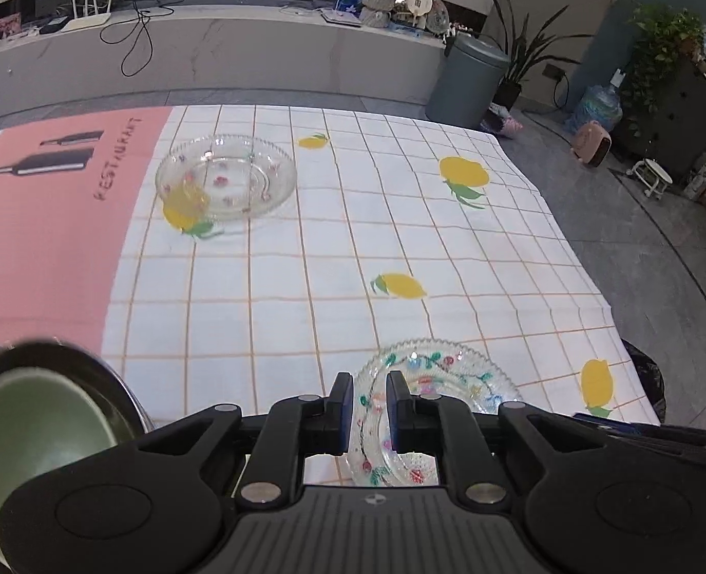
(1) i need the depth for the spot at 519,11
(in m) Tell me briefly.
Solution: Estimated at 1.4 metres.
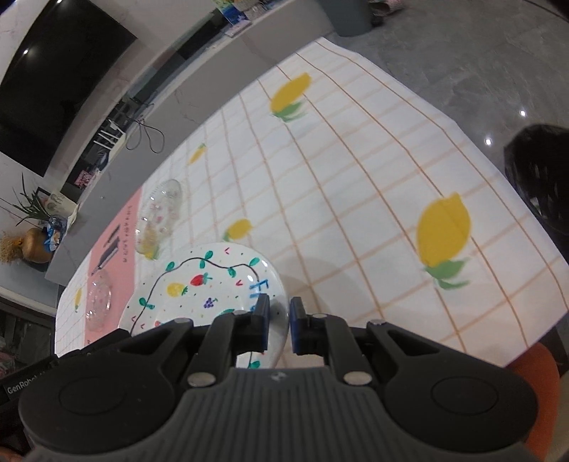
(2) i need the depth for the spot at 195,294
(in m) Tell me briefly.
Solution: Estimated at 0.2 metres.
